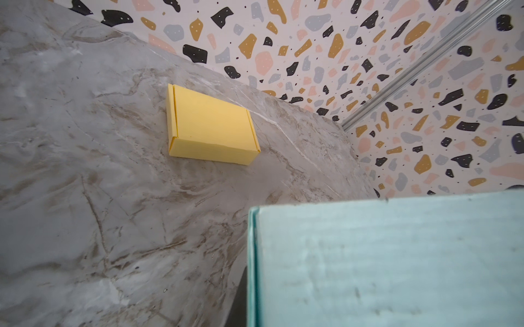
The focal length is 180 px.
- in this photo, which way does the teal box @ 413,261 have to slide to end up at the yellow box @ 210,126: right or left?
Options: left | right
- left
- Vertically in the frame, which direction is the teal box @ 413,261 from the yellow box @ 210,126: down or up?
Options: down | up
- down
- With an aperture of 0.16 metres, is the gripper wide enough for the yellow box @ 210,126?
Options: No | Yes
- Yes
